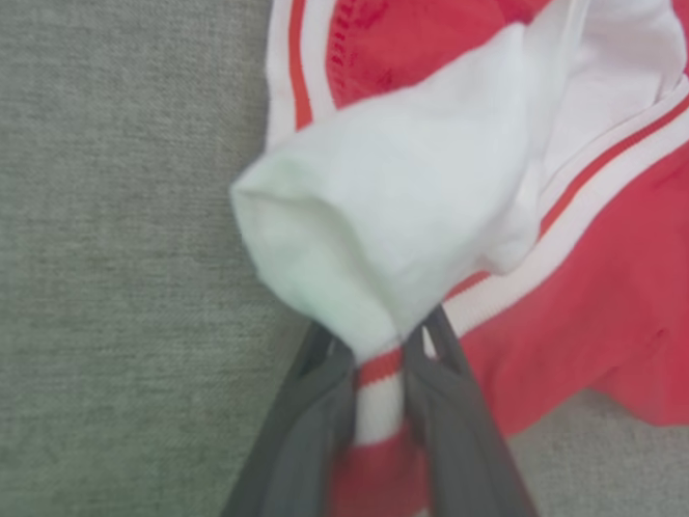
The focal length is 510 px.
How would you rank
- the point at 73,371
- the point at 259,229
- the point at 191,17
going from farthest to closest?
the point at 191,17 > the point at 73,371 > the point at 259,229

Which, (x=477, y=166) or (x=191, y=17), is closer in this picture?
(x=477, y=166)

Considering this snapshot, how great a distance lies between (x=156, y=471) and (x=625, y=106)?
0.151m

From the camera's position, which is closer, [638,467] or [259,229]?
[259,229]

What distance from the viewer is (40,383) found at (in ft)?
0.365

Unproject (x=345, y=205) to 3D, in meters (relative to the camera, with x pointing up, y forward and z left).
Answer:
(0.008, 0.077, 0.000)

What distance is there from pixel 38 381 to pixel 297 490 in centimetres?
7.4

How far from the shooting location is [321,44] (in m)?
0.134

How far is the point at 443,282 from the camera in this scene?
3.28 inches

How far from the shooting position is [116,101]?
129mm

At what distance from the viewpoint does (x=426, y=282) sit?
8.1 centimetres

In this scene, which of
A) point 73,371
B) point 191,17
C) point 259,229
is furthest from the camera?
point 191,17

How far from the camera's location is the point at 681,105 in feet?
0.469

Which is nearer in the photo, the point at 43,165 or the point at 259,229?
the point at 259,229

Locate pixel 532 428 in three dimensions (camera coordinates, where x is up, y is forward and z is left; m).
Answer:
(-0.047, 0.136, -0.052)

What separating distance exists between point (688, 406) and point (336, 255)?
13.2cm

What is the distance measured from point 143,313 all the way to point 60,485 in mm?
38

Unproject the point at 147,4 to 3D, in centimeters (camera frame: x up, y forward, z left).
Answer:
(6.6, 13.8, 5.1)

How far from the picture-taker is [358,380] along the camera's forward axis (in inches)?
3.20

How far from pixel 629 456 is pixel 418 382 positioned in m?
0.106

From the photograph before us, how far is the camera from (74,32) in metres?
0.131

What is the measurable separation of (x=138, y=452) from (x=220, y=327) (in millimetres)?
31

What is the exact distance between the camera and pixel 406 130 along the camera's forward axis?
8.2cm
